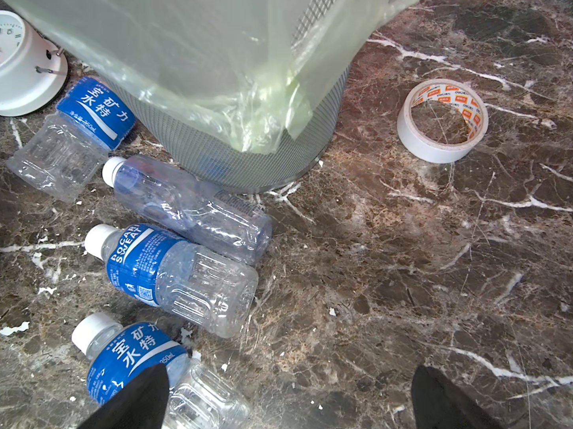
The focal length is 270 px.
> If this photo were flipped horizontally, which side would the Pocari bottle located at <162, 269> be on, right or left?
right
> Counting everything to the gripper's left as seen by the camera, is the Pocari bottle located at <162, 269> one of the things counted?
yes
